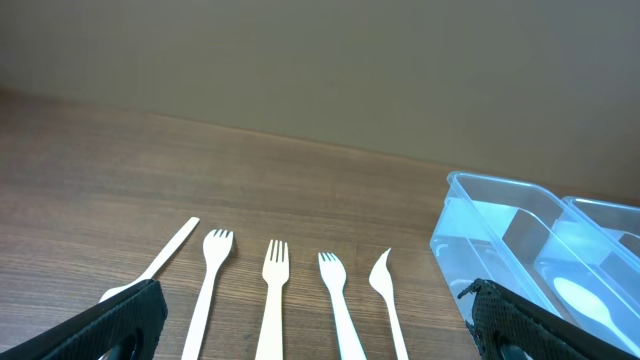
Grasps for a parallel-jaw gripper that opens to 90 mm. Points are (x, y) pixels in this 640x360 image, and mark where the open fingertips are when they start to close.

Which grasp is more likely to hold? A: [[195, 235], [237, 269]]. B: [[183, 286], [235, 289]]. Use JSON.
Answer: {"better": "A", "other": "slips"}

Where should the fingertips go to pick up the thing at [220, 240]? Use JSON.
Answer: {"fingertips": [[191, 252], [240, 258]]}

